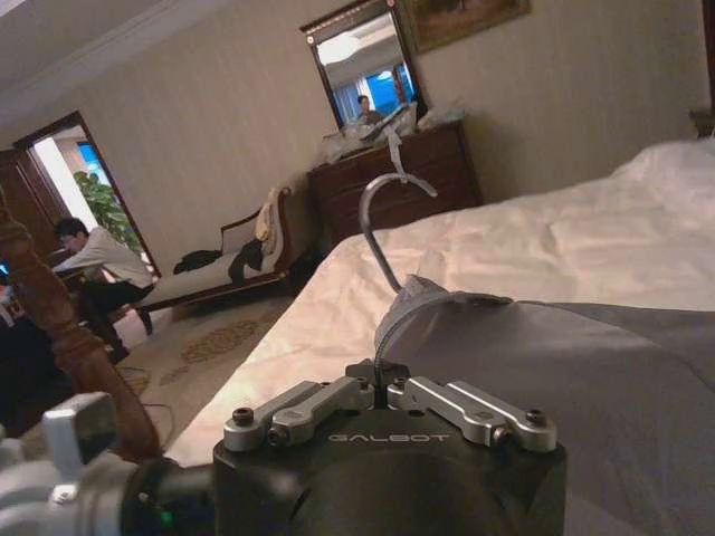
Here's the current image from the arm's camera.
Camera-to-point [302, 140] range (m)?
3.76
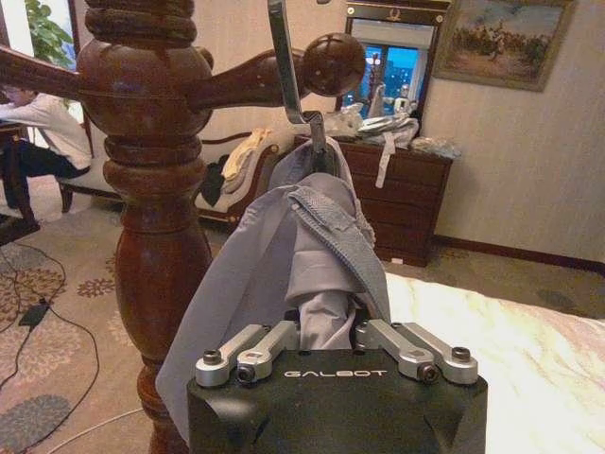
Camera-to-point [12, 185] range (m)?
2.76
